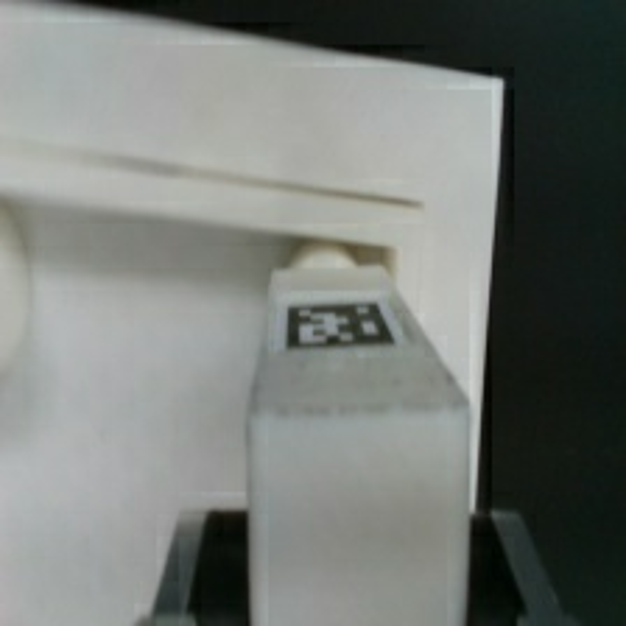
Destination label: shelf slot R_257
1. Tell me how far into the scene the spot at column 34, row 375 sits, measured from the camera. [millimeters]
149
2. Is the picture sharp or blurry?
It is fairly blurry and soft overall.
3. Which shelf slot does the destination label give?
The label gives shelf slot R_257.
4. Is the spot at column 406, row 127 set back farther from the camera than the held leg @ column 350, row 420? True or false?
True
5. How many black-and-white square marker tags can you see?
Just one
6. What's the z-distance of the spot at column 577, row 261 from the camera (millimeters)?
157
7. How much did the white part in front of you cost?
I can't tell its cost from the photo.
